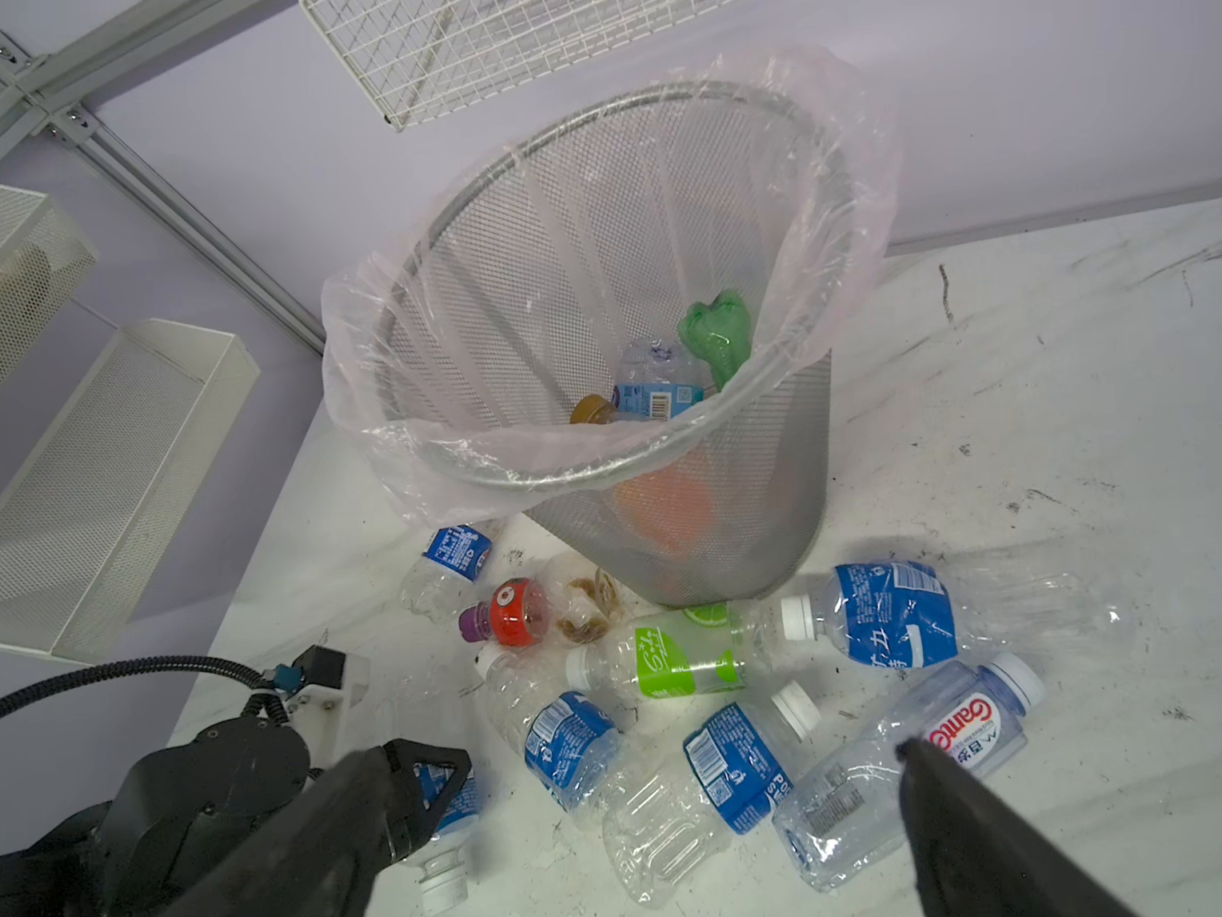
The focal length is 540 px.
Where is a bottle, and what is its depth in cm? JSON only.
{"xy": [838, 822], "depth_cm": 34.1}
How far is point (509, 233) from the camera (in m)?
0.377
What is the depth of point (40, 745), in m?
0.546
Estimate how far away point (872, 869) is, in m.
0.351
